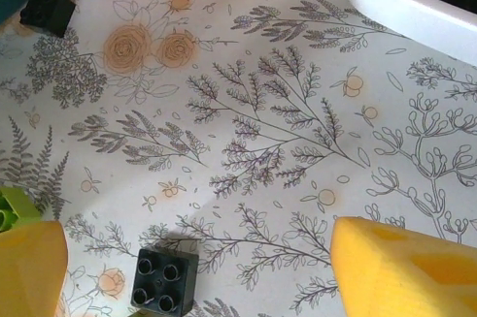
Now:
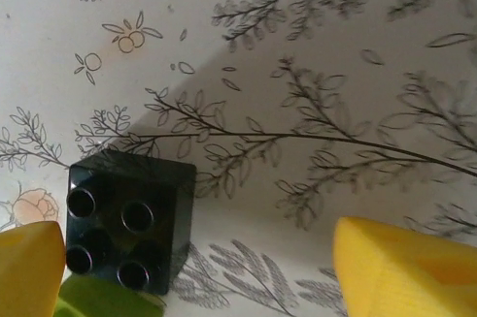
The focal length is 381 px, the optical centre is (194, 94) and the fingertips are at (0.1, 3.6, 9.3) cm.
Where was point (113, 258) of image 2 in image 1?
[156, 297]
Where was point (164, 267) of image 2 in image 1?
[180, 303]
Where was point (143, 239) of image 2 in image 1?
[171, 287]
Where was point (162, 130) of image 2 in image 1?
[183, 236]
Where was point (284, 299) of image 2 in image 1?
out of view
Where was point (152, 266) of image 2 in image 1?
[175, 301]
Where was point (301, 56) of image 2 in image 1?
[247, 202]
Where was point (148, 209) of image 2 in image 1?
[175, 268]
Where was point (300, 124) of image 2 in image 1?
[248, 235]
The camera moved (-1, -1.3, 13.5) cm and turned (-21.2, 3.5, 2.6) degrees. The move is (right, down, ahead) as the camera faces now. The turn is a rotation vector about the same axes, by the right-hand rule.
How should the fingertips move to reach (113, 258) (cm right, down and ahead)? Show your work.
Same point in image 1: (156, 297)
Lens distortion: small
With the camera's turn undone = (156, 297) rotated by (21.2, -3.5, -2.6) degrees = (143, 142)
Shift in y = 142 - 258 = -116 px
Pixels from centre = 142 - 94 = 48 px
Depth = (focal length * move down - pixels from centre * move ahead) / shift = (381 * (-1.3) - 48 * 13.5) / (-116) = (-495.3 - 648) / (-116) = -1143.3 / (-116) = 9.9 cm
Right of the camera = (x - centre x) * depth / focal length = (113 - 194) * 9.9 / 381 = -2.1 cm
Down from the camera = (y - centre y) * depth / focal length = (258 - 94) * 9.9 / 381 = 4.3 cm
From the fingertips = (right, down, depth) - fingertips = (-2.1, 4.3, 9.9) - (0.1, 3.6, 9.3) = (-2.2, 0.7, 0.6) cm
Is that point where the fingertips would close? maybe
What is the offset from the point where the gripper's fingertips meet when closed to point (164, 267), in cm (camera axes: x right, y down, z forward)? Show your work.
Same point in image 1: (180, 303)
Lens distortion: small
With the camera's turn undone = (180, 303) rotated by (21.2, -3.5, -2.6) degrees = (165, 146)
Shift in y = 146 - 267 = -121 px
Pixels from centre = 146 - 94 = 52 px
Depth = (focal length * move down - pixels from centre * move ahead) / shift = (381 * (-1.3) - 52 * 13.5) / (-121) = (-495.3 - 702) / (-121) = -1197.3 / (-121) = 9.9 cm
Right of the camera = (x - centre x) * depth / focal length = (164 - 194) * 9.9 / 381 = -0.8 cm
Down from the camera = (y - centre y) * depth / focal length = (267 - 94) * 9.9 / 381 = 4.5 cm
From the fingertips = (right, down, depth) - fingertips = (-0.8, 4.5, 9.9) - (0.1, 3.6, 9.3) = (-0.9, 0.9, 0.6) cm
Is that point where the fingertips would close? maybe
